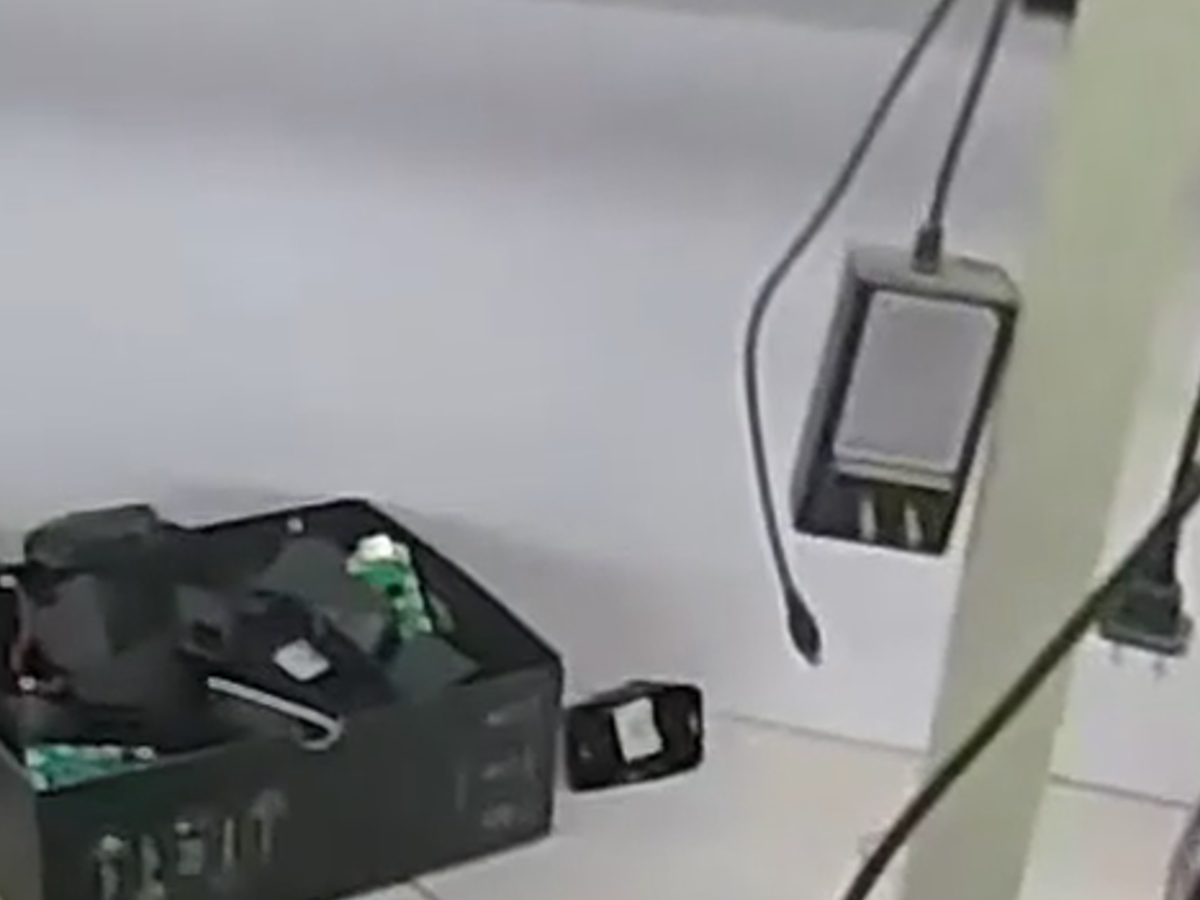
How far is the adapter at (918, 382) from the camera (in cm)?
57.1
